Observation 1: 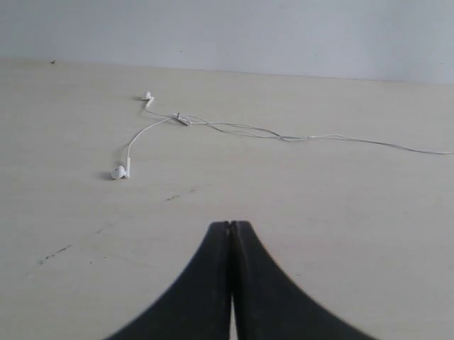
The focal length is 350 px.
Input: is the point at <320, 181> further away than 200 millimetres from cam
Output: Yes.
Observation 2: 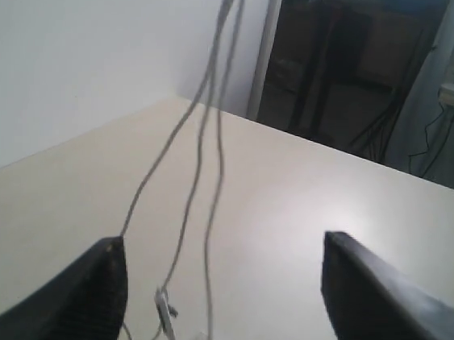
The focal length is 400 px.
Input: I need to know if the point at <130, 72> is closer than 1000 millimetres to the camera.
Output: Yes.
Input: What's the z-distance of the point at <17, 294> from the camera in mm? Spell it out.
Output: Four hundred seventeen millimetres.
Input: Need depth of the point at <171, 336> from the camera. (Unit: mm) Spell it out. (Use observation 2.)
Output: Four hundred four millimetres.
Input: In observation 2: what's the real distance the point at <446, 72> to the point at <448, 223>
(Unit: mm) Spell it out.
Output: One thousand two hundred sixty millimetres.
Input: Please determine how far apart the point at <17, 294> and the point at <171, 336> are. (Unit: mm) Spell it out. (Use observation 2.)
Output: One hundred sixty-seven millimetres.
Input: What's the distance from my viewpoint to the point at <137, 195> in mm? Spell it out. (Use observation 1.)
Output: Three hundred eighty millimetres.
